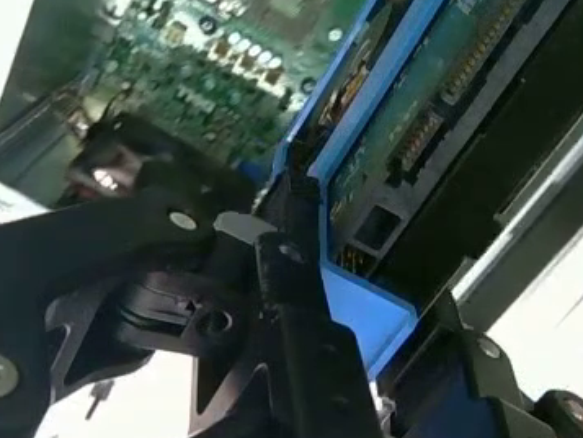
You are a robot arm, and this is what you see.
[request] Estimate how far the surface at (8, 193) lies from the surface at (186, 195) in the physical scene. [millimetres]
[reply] The direct distance between the surface at (186, 195) and the surface at (8, 193) works out to 91 millimetres.
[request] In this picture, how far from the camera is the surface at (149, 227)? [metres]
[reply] In camera coordinates, the surface at (149, 227) has a depth of 0.103 metres.
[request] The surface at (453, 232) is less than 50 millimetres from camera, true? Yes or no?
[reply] No
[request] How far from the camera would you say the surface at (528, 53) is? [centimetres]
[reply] Relative to the camera, the surface at (528, 53) sits at a depth of 10.5 centimetres.
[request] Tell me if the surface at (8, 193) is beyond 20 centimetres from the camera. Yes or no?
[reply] Yes
